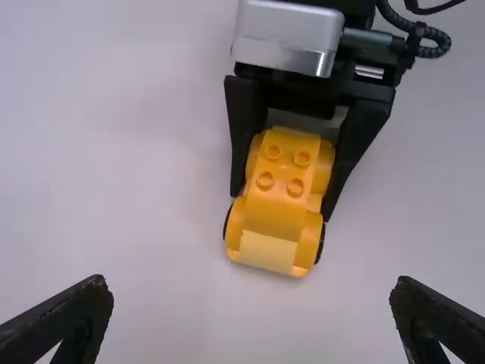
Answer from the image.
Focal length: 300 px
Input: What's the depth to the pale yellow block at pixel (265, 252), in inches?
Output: 6.9
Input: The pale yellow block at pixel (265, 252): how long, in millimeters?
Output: 33
